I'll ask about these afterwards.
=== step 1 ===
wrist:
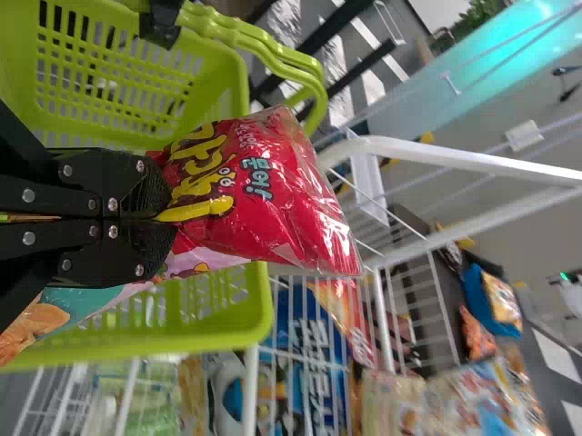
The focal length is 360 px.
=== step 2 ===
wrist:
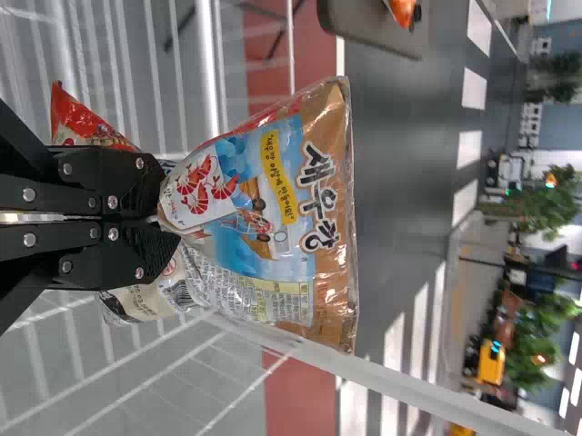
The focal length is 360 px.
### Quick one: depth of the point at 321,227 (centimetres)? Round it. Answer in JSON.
{"answer_cm": 16}

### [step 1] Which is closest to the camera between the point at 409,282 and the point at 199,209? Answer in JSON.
{"answer": "point at 199,209"}

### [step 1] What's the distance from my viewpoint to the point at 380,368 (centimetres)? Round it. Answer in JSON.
{"answer_cm": 53}

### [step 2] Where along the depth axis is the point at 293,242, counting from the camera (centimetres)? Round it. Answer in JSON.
{"answer_cm": 17}

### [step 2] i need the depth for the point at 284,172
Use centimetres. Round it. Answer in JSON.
{"answer_cm": 15}

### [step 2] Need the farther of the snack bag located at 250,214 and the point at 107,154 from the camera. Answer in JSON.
{"answer": "snack bag located at 250,214"}

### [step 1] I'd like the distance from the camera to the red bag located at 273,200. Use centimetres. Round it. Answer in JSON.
{"answer_cm": 19}

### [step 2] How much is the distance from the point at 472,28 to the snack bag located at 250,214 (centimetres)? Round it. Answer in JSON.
{"answer_cm": 606}

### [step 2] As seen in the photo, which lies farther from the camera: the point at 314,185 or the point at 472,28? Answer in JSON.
{"answer": "point at 472,28"}

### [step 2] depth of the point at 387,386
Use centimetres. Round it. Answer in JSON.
{"answer_cm": 27}

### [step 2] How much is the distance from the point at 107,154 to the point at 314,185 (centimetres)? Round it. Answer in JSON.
{"answer_cm": 8}

